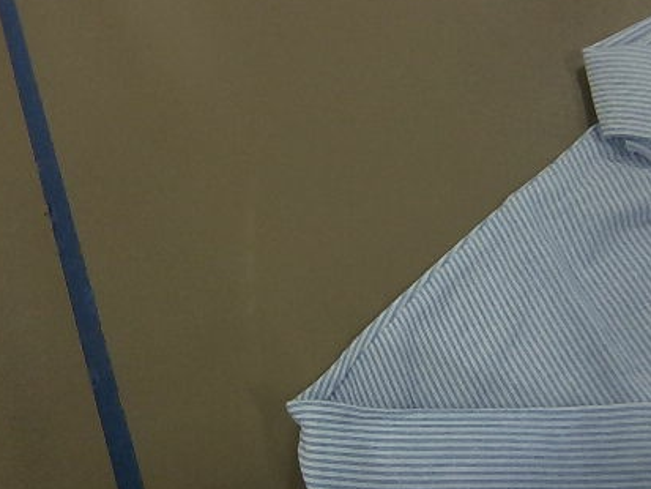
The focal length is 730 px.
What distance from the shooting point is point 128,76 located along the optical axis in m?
0.351

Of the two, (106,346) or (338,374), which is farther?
(106,346)

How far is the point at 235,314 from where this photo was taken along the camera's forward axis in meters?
0.297

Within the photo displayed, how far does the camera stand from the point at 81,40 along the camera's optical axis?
36.7 cm

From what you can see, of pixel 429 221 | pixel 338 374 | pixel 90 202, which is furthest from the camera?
pixel 90 202

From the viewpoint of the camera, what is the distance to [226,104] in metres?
0.335

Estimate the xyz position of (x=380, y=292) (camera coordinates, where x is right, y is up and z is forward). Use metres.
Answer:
(0.022, -0.019, 0.289)

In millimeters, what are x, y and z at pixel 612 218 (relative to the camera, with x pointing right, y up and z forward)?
(111, 10, 280)

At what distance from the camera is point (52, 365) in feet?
1.001

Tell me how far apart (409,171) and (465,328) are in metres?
0.072

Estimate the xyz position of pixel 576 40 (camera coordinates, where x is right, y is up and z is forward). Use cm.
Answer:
(10.8, 8.8, 31.5)

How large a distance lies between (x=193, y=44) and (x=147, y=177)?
0.070 m

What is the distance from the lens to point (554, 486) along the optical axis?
9.64 inches

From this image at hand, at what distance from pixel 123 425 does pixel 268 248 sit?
90 millimetres

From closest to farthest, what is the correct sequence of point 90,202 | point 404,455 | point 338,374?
point 404,455
point 338,374
point 90,202

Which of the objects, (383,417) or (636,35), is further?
(636,35)

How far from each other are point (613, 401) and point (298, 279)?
0.128 metres

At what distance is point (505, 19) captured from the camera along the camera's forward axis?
32.5 centimetres

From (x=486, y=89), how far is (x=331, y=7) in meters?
0.085

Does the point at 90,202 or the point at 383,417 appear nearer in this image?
the point at 383,417

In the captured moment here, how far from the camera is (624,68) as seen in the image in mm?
298

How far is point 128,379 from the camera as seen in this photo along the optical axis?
296mm

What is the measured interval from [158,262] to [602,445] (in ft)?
0.619
